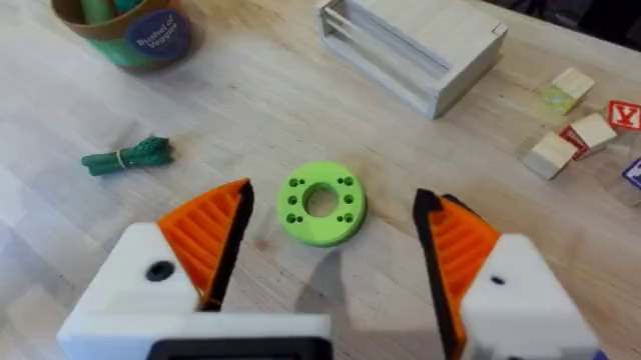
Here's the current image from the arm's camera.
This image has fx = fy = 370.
Quick one: is the green disc at pixel 324,231 under 6 centimetres wide? Yes or no?
=> no
